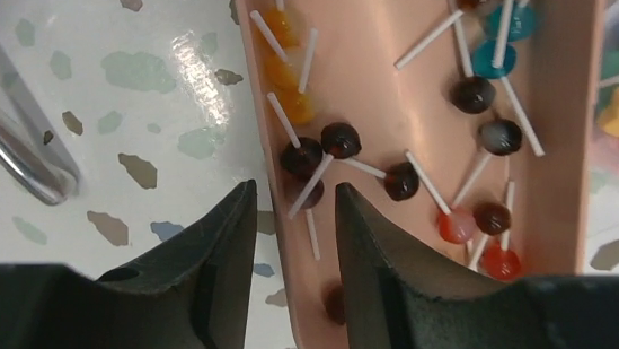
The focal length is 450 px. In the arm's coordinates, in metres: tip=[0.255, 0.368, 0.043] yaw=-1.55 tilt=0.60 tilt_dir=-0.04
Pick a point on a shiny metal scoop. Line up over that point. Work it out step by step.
Shiny metal scoop: pixel (47, 182)
Spot straight below the gripper: (293, 175)
Error right in the picture ≈ -0.096 m
Error up in the picture ≈ -0.006 m
Picture right, in the arm's axes = (cos(yaw), sin(yaw)) = (cos(-1.55), sin(-1.55)) = (0.021, -1.000)
Picture up, in the arm's axes = (-sin(yaw), cos(yaw)) = (1.000, 0.021)
Move = error right × picture right + error up × picture up = -0.096 × (0.021, -1.000) + (-0.006) × (1.000, 0.021) = (-0.008, 0.096) m
New position = tip + move = (0.255, 0.368) + (-0.008, 0.096) = (0.247, 0.464) m
Length of the move = √((-0.008)² + 0.096²) = 0.096 m
Lined up to begin with (within 0.02 m)? 0.096 ≥ 0.02, so no
